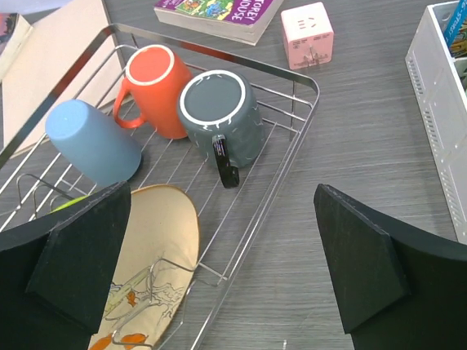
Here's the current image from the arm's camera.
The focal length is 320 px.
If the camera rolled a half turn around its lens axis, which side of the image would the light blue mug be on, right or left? right
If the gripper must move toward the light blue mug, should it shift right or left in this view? left
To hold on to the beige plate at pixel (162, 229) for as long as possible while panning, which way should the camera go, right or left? left
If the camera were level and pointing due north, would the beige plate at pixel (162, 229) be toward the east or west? west
